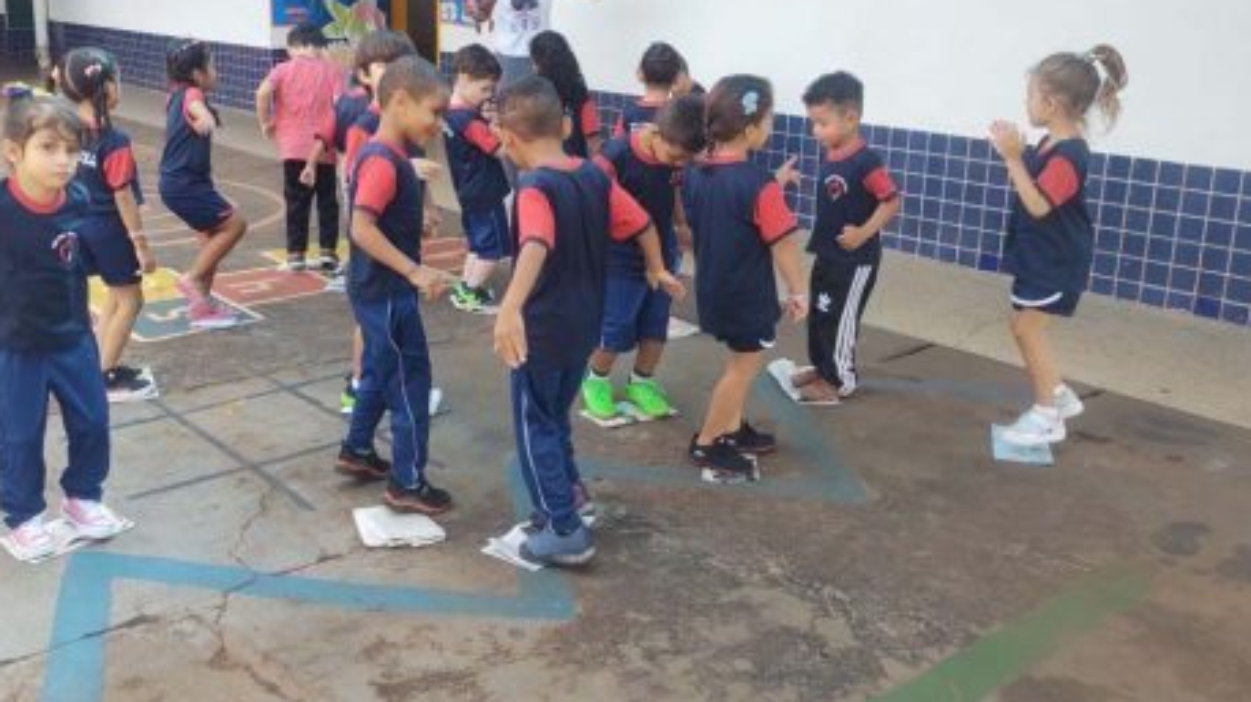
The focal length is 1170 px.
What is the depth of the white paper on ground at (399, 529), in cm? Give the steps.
Opposite edges: (355, 528), (444, 528)
Actual span ≈ 29.1 cm
Span in pixels = 444 − 355 = 89 px
Distance = focal length × actual span ÷ span in pixels = 1170 × 29.1 ÷ 89 = 382.6 cm
